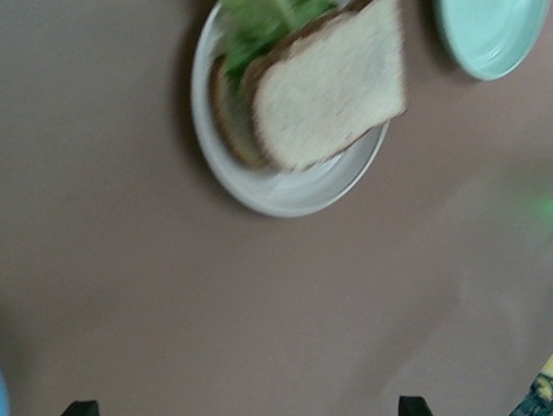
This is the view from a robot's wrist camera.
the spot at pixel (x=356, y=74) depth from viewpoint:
38.1 centimetres
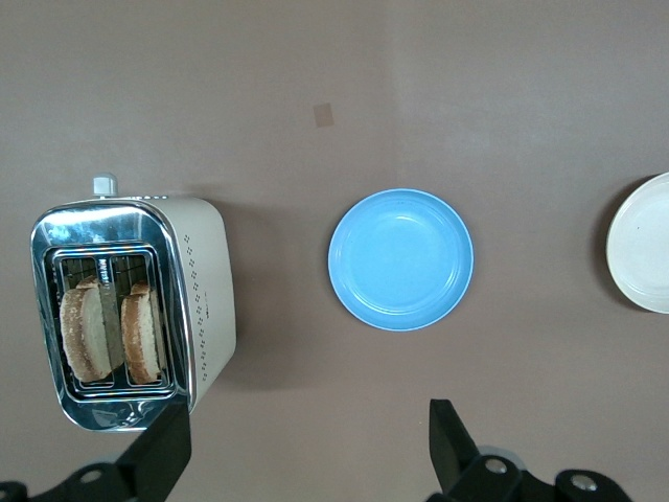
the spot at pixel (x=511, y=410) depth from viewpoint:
61.1 centimetres
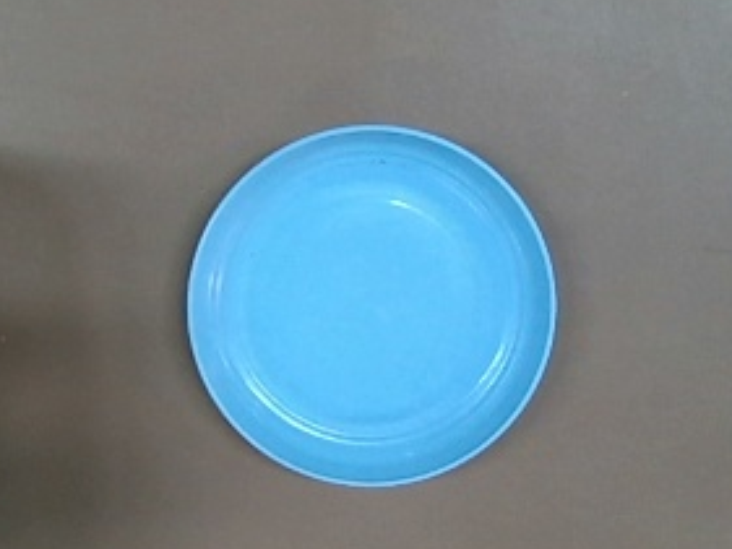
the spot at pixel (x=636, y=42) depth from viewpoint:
56.1 centimetres
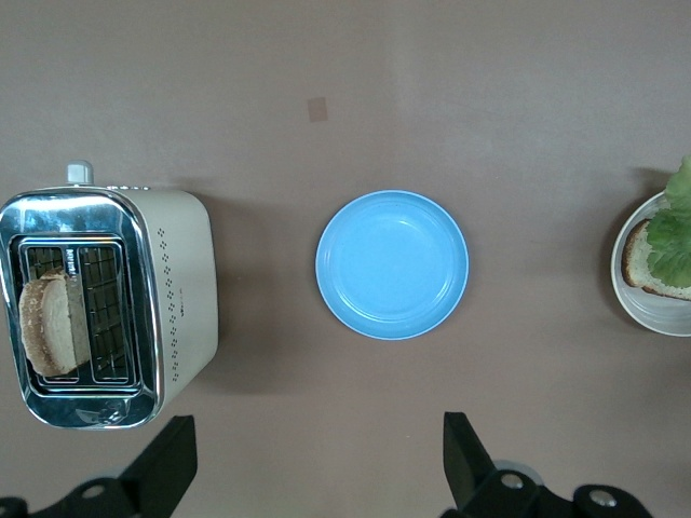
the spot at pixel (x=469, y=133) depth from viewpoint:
53.8 centimetres
